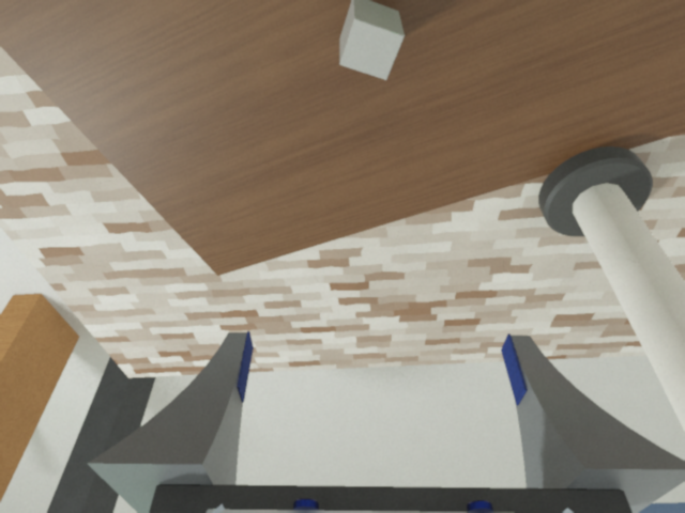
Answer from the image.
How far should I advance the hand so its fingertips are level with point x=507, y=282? 10.6 in.
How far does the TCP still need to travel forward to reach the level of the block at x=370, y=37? 8.5 in.
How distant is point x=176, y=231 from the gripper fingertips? 14.7 in.
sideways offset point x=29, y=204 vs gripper 12.2 in left.
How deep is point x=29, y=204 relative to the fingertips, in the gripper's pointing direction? 10.3 in.
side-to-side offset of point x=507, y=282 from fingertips 6.9 in right.
